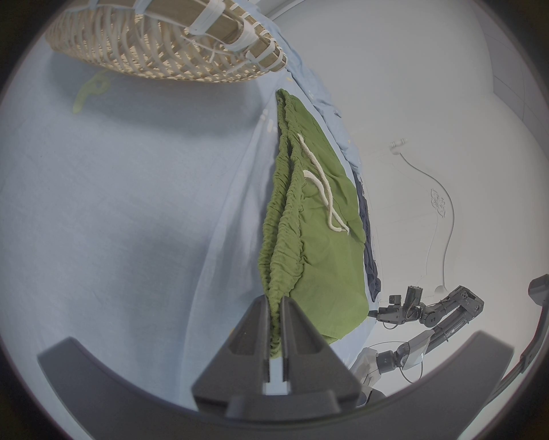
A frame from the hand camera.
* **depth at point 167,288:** 6.6 cm
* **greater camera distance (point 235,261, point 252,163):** point 252,163
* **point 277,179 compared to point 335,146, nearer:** point 277,179
